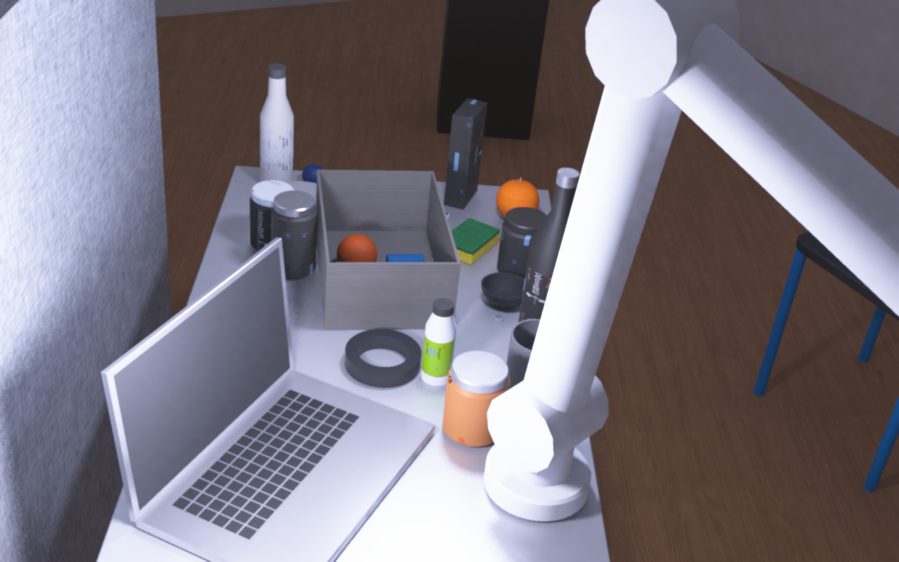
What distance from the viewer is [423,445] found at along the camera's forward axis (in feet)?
4.866

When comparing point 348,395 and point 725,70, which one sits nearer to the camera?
point 725,70

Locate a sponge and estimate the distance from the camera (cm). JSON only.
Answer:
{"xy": [474, 239], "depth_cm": 191.1}

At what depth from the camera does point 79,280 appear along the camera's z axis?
1.618m

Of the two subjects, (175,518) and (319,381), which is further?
(319,381)

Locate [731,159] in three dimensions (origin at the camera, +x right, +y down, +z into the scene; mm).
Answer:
(1023, -439, 4018)

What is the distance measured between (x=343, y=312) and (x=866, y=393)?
5.755ft

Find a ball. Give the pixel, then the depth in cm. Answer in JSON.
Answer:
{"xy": [357, 249], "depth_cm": 178.6}

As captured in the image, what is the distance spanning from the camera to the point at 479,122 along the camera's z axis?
199.9 centimetres

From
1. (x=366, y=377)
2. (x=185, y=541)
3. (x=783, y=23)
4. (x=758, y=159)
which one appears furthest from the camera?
(x=783, y=23)

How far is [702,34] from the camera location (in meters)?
1.030

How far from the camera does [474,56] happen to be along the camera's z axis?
3.824 meters

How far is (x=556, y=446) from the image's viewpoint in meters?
1.317

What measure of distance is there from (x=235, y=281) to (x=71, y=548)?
0.581 meters

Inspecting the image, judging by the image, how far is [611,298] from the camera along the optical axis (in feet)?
4.040

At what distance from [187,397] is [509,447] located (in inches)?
15.73

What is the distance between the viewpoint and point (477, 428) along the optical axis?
1473 millimetres

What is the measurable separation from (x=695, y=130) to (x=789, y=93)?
3.282 meters

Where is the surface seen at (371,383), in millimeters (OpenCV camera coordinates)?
(-111, 147, 1585)
